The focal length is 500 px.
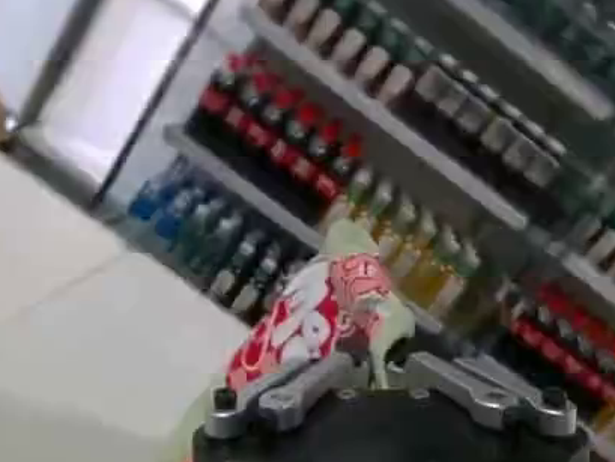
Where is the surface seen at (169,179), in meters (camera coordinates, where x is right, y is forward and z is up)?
(-0.375, 1.385, 0.140)

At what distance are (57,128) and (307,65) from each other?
124.6 cm

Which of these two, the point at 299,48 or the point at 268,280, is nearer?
the point at 299,48

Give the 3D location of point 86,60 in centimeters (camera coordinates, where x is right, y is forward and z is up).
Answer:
(-83.5, 192.8, 64.5)

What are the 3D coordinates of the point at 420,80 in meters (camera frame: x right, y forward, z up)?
(0.283, 1.220, 0.377)

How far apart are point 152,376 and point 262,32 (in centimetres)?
97.8

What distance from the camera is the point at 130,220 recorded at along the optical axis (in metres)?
1.351

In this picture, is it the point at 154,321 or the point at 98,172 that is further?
the point at 98,172

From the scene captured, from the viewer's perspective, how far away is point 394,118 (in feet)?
3.938

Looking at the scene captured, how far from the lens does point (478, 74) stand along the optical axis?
4.667 ft

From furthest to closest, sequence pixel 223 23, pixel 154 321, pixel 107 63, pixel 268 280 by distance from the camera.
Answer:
pixel 107 63
pixel 223 23
pixel 268 280
pixel 154 321

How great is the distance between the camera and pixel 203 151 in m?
1.272

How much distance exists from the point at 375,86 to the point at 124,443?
1.056m

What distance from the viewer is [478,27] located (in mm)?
1272

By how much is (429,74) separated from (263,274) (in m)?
0.669

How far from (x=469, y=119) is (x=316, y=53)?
16.59 inches

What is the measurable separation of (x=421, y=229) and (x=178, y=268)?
0.654m

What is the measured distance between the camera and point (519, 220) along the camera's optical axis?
1.218 metres

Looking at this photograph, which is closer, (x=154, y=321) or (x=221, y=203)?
(x=154, y=321)

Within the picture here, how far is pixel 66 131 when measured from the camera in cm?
199.8

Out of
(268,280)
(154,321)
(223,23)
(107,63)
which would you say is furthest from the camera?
(107,63)

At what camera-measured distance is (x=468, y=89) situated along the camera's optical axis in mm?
1218

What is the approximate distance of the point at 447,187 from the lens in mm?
1520
